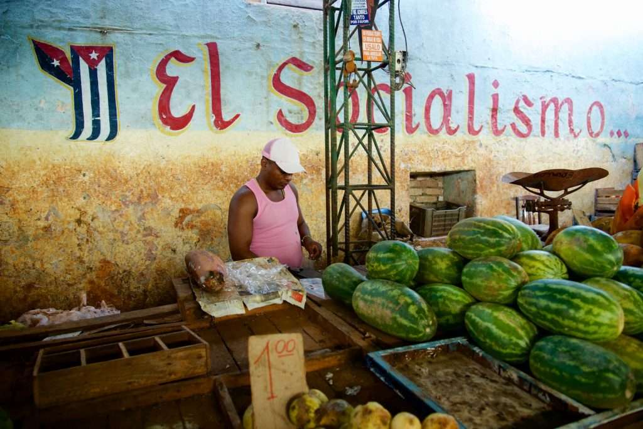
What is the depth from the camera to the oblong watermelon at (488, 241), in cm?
189.0
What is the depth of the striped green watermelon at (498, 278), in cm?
168.8
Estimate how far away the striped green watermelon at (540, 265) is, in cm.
178.2
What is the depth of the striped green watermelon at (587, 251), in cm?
176.5
